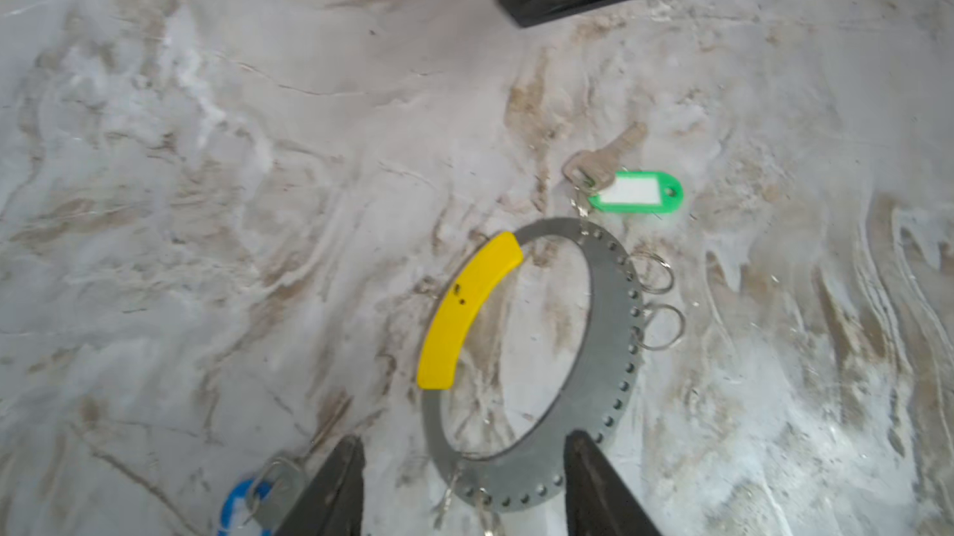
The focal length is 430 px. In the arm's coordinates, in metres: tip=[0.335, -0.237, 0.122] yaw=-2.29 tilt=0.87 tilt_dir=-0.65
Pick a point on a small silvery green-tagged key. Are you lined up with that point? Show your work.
Small silvery green-tagged key: at (599, 157)
Going straight down, the gripper lands at: (475, 438)
Offset right in the picture ≈ 0.071 m
Offset up in the picture ≈ 0.130 m
Picture right, in the arm's axes = (cos(yaw), sin(yaw)) = (cos(-2.29), sin(-2.29)) = (-0.659, -0.752)
Picture up, in the arm's axes = (-sin(yaw), cos(yaw)) = (0.752, -0.659)
Move = offset right × picture right + offset up × picture up = 0.071 × (-0.659, -0.752) + 0.130 × (0.752, -0.659) = (0.051, -0.139) m
New position = tip + move = (0.335, -0.237) + (0.051, -0.139) = (0.386, -0.376) m
Length of the move = √(0.051² + (-0.139)²) = 0.148 m
Lined up (within 0.02 m)? 0.148 ≥ 0.02, so no
